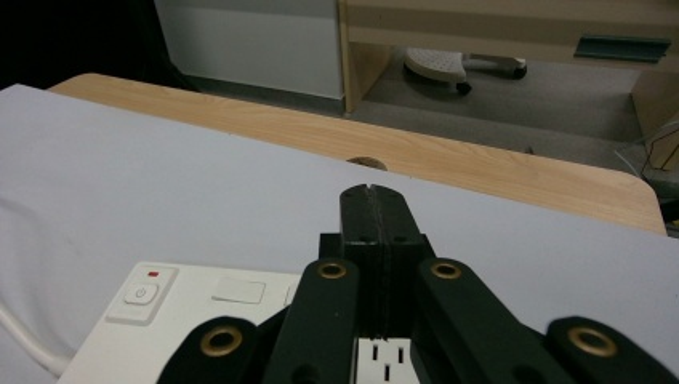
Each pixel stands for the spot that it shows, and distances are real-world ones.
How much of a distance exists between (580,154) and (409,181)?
1.332 m

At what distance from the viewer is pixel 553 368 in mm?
48

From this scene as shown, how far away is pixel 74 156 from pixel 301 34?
121.6 centimetres

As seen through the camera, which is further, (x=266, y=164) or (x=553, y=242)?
(x=266, y=164)

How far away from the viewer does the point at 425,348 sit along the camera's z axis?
0.073 m

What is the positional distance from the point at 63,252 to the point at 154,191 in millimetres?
82

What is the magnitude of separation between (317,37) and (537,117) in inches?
39.57

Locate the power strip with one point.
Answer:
(199, 319)

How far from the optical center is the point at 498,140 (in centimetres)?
141.2

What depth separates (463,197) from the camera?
11.17 inches

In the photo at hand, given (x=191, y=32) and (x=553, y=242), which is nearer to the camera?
(x=553, y=242)

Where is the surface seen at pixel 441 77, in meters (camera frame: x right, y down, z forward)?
(0.489, -0.546, 1.659)

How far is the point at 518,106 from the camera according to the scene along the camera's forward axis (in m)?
1.590

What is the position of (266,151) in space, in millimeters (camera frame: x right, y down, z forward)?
(-72, -41, 350)

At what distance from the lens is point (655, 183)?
46.62 inches

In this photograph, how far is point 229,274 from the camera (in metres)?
0.213

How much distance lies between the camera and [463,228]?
0.854 feet

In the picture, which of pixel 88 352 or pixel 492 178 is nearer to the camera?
pixel 88 352
